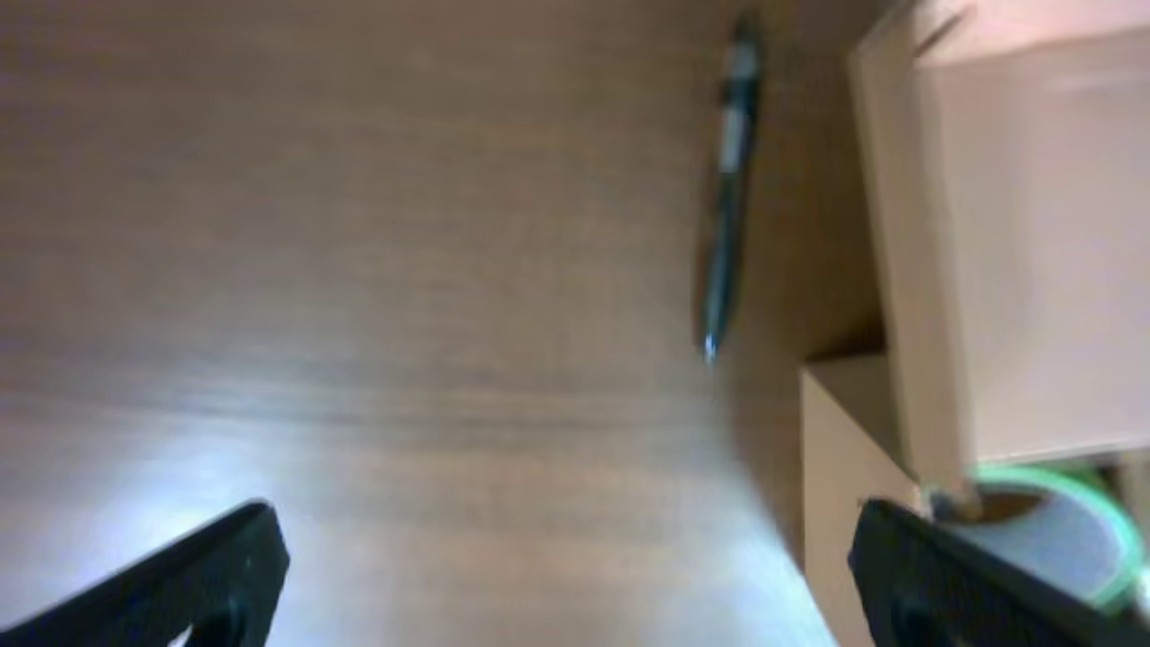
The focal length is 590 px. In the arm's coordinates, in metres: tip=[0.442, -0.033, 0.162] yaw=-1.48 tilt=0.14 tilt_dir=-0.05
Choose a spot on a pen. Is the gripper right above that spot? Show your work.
Pen: pixel (741, 83)
Where the gripper would land: (568, 281)
Error right in the image ≈ 0.068 m
Error up in the image ≈ 0.082 m
Image right, in the arm's axes = (cos(yaw), sin(yaw)) = (cos(-1.48), sin(-1.48)) = (0.091, -0.996)
Image up, in the arm's axes = (-sin(yaw), cos(yaw)) = (0.996, 0.091)
Move = error right * image right + error up * image up = 0.068 * (0.091, -0.996) + 0.082 * (0.996, 0.091) = (0.088, -0.060) m
Target = tip + move = (0.442, -0.033) + (0.088, -0.060) = (0.530, -0.093) m
Distance to move = sqrt(0.088^2 + (-0.060)^2) = 0.107 m
Lined up (within 0.02 m)? 0.107 >= 0.02, so no
